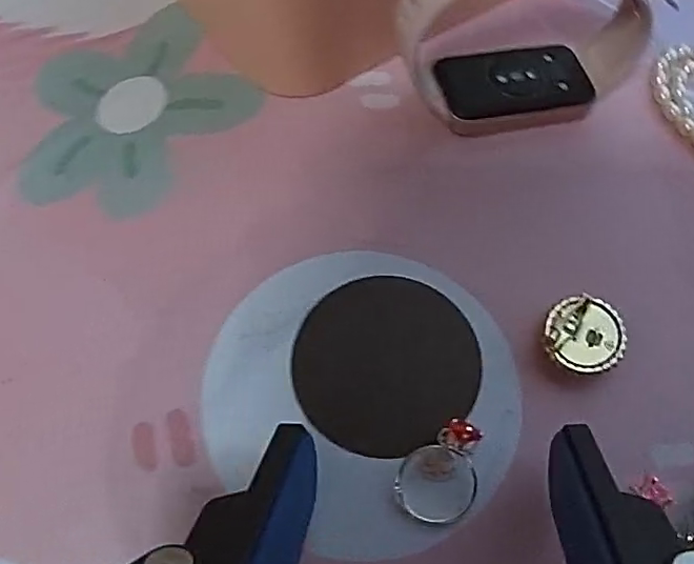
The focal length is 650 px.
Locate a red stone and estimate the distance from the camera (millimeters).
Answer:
(461, 434), 127 millimeters

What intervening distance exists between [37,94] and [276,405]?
0.410 ft

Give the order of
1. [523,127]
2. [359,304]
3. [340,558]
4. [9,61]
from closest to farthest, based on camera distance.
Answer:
[340,558]
[359,304]
[523,127]
[9,61]

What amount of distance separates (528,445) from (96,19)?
184 mm

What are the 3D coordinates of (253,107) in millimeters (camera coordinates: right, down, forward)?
(-26, -47, 172)

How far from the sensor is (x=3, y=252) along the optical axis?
155 millimetres

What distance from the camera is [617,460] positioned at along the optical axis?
5.02 inches

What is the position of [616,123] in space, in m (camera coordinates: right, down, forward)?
(0.075, -0.045, 0.167)

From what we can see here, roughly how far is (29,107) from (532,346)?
0.159 meters

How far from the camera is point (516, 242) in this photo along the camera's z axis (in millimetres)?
151

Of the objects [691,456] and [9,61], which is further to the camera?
[9,61]

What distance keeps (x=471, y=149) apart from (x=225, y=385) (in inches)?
3.36

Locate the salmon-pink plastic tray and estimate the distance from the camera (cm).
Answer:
[270, 9], 14.4 cm

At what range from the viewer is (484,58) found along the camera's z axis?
0.166 m

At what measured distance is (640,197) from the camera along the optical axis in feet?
0.512

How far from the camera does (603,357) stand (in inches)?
5.27

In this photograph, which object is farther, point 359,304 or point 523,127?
point 523,127

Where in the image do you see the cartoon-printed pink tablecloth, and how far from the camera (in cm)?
(7, 325), 14.6 cm

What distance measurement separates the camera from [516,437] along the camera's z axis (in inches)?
5.16

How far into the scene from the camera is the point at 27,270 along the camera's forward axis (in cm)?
15.2
